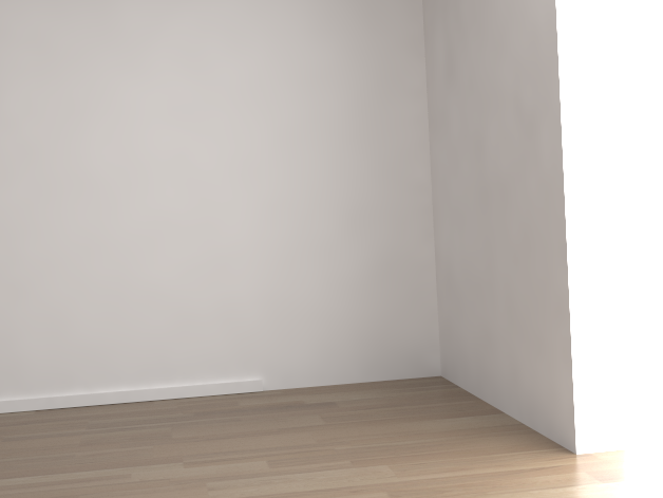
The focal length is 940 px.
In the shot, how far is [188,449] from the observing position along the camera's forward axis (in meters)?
3.90

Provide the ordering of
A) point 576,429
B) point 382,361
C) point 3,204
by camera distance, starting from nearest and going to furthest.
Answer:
point 576,429, point 3,204, point 382,361

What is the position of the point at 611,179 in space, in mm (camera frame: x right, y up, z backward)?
(1054, 263, -3563)

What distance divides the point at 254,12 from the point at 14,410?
8.02ft

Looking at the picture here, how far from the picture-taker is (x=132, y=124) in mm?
4881

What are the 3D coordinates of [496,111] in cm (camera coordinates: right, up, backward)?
(73, 61, -416)

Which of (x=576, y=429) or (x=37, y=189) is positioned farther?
(x=37, y=189)

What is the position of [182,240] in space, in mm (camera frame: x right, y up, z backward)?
(-795, 45, -4956)

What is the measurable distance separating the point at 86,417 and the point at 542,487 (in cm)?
240

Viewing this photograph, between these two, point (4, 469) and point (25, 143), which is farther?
point (25, 143)

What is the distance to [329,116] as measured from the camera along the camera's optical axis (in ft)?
16.6

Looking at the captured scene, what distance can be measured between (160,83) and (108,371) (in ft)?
5.07

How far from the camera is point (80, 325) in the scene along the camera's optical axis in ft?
16.0

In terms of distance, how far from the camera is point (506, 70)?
13.2ft

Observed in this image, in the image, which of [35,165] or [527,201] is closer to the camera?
[527,201]

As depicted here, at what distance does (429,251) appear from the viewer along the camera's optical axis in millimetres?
5206

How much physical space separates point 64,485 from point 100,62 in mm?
2317

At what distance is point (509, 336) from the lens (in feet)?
13.7

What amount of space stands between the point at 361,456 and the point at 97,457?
1.10 meters

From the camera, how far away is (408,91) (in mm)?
5149

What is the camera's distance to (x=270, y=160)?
5.03 metres

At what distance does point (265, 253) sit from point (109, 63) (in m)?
1.29

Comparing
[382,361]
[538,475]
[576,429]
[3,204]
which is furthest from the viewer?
[382,361]
